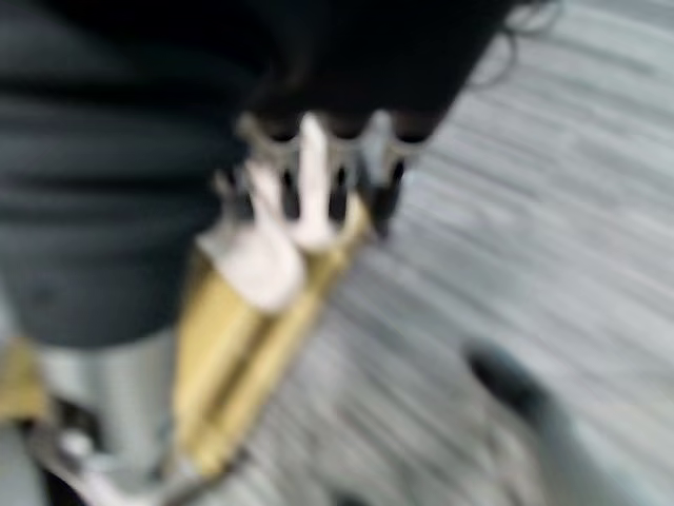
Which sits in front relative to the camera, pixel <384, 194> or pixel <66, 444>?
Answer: It's pixel <384, 194>.
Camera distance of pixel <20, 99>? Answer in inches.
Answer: I'd estimate 3.2 in.
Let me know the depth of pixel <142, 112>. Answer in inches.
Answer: Somewhere near 3.5 in.
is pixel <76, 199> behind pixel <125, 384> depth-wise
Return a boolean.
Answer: false
